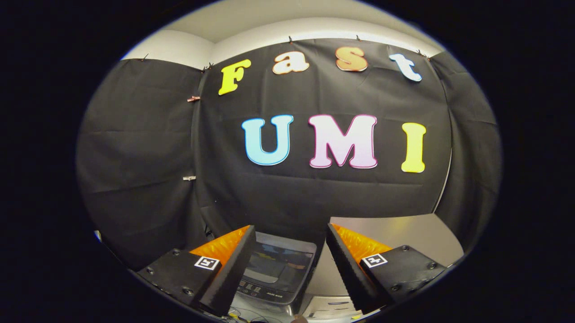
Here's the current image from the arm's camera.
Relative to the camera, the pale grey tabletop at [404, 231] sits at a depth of 27.9 centimeters.
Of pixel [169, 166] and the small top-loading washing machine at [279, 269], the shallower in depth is the small top-loading washing machine at [279, 269].
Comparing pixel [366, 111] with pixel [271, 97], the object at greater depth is pixel [271, 97].
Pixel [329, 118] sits 71.4 centimeters from the camera.
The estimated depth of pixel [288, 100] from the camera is 76.0 centimeters.
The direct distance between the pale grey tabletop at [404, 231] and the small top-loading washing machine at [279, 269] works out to 45.0 centimeters.
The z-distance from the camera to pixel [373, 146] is 66.5 centimeters.
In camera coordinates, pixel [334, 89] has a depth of 67.7 centimeters.
